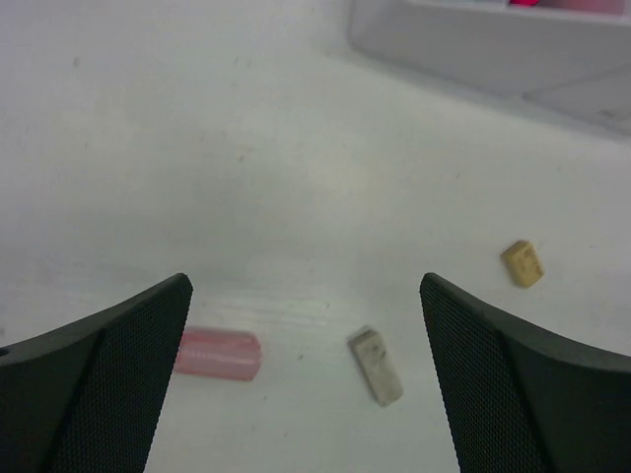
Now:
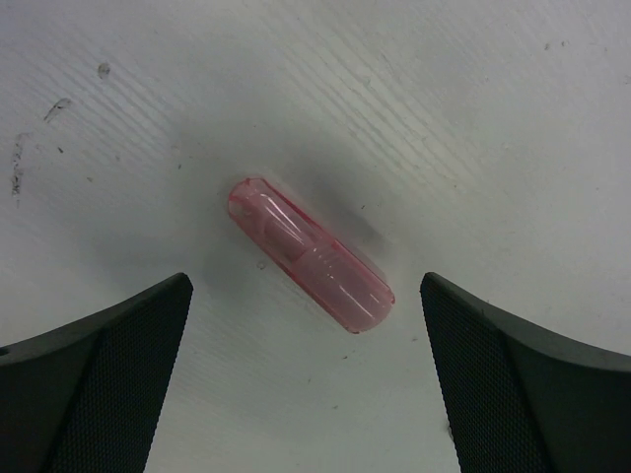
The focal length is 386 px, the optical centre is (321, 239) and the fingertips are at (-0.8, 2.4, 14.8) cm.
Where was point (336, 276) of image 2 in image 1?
[210, 353]
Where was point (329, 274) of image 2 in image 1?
[204, 355]
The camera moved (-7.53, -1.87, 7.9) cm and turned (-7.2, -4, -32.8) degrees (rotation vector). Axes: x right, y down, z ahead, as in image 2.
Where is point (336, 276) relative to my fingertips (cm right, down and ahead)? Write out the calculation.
In image 1: (210, 353)
Lens distortion: small
With the camera's turn undone = (210, 353) rotated by (7.2, 4, 32.8) degrees = (210, 235)
Shift in x = 210 - 336 = -126 px
Pixels from centre = 210 - 321 = -111 px
Depth = (focal length * move right - pixels from centre * move ahead) / shift = (386 * (-7.53) - (-111) * 7.9) / (-126) = (-2906.58 - (-876.9)) / (-126) = -2029.68 / (-126) = 16.1 cm
Right of the camera = (x - centre x) * depth / focal length = (336 - 321) * 16.1 / 386 = 0.6 cm
Down from the camera = (y - centre y) * depth / focal length = (276 - 239) * 16.1 / 386 = 1.5 cm
Offset = (right, down, depth) - fingertips = (0.6, 1.5, 16.1) - (-0.8, 2.4, 14.8) = (1.4, -0.9, 1.3) cm
If I closed now, would that point be between the fingertips? no
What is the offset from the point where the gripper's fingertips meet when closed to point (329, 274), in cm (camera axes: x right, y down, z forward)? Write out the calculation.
In image 1: (204, 355)
Lens distortion: small
With the camera's turn undone = (204, 355) rotated by (7.2, 4, 32.8) degrees = (204, 234)
Shift in x = 204 - 329 = -125 px
Pixels from centre = 204 - 321 = -117 px
Depth = (focal length * move right - pixels from centre * move ahead) / shift = (386 * (-7.53) - (-117) * 7.9) / (-125) = (-2906.58 - (-924.3)) / (-125) = -1982.28 / (-125) = 15.9 cm
Right of the camera = (x - centre x) * depth / focal length = (329 - 321) * 15.9 / 386 = 0.3 cm
Down from the camera = (y - centre y) * depth / focal length = (274 - 239) * 15.9 / 386 = 1.4 cm
Offset = (right, down, depth) - fingertips = (0.3, 1.4, 15.9) - (-0.8, 2.4, 14.8) = (1.1, -1.0, 1.1) cm
If I closed now, would that point be between the fingertips? maybe
